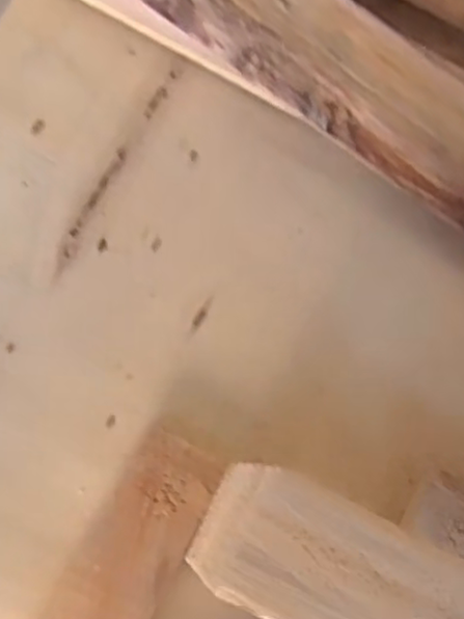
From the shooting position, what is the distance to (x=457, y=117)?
1.392 ft

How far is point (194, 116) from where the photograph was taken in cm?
43.7

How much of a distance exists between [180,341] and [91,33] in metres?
0.18

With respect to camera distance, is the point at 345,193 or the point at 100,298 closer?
the point at 100,298

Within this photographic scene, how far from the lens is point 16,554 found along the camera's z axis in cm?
36.2

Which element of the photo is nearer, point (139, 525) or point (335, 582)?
point (335, 582)

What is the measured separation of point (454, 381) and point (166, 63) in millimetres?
252

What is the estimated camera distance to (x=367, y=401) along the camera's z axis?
42.0 cm

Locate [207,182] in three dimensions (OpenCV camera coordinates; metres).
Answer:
(-0.015, -0.070, 0.432)

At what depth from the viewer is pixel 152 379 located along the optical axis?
40.3 centimetres

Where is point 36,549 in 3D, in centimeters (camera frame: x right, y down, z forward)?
(-10.5, 12.9, 36.5)

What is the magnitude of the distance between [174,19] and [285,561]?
0.959ft

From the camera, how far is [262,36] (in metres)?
0.41

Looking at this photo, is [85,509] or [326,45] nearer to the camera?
[85,509]

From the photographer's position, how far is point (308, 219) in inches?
17.34

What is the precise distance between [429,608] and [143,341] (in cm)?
20.8

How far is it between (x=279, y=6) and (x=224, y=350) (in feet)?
0.60

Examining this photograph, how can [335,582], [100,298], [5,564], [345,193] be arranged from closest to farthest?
1. [335,582]
2. [5,564]
3. [100,298]
4. [345,193]

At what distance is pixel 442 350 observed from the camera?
440 mm

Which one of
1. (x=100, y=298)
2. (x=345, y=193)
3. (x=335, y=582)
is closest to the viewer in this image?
(x=335, y=582)

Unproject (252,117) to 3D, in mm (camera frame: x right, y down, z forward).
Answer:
(11, -108, 442)

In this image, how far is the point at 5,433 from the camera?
0.38 meters

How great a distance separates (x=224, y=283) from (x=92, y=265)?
7.5 centimetres
